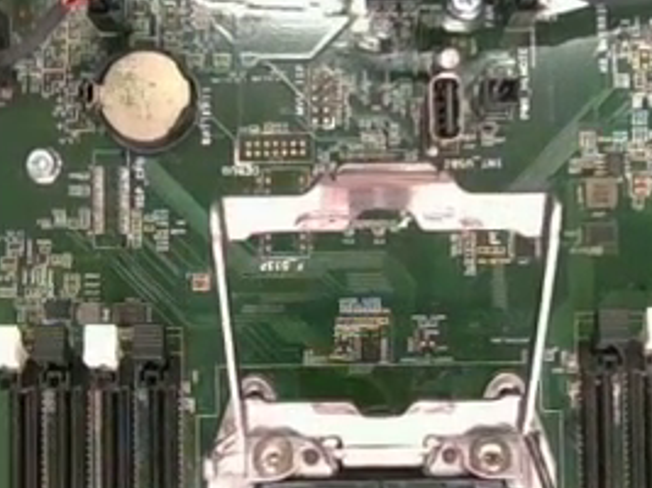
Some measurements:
Operator: What's the z-distance of the spot at pixel x=98, y=459 from the camera?
Robot: The depth is 20.9 cm.
Operator: Where along the depth axis is the cpu cover seen at x=387, y=220, counting from the camera?
Robot: It's about 21.2 cm away.
Operator: I'd like the distance from the camera to the spot at pixel x=316, y=328.
Robot: That's 21.3 cm.
Operator: 30 cm — is the spot at pixel x=619, y=230 closer than that to the camera? Write 1 for yes and 0 for no.
Robot: 1
Operator: What is the direct line distance between the spot at pixel x=98, y=459 and the cpu cover seen at x=387, y=220?
Robot: That's roughly 8.1 cm.
Operator: How far off is the spot at pixel x=479, y=469 from whoever took this picture?
Robot: That's 20.3 cm.
Operator: How far does the camera sit from the spot at pixel x=528, y=79?
Robot: The spot at pixel x=528, y=79 sits about 21.6 cm away.
Operator: i need the depth for the spot at pixel x=606, y=286
Robot: Depth: 21.2 cm.
